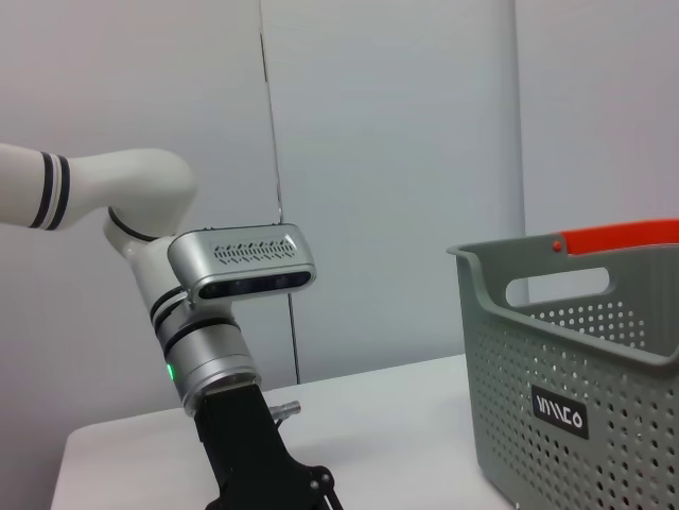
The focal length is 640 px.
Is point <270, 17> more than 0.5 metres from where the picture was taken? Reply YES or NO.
YES
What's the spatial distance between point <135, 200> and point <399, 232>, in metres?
Approximately 0.454 metres.
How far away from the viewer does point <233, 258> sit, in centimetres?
The camera is 46.4 centimetres from point <233, 258>.
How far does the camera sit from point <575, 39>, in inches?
Looks like 31.0 inches.
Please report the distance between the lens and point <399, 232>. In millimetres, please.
The depth is 922 millimetres.
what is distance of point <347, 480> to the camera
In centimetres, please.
I'd estimate 57.6 centimetres.
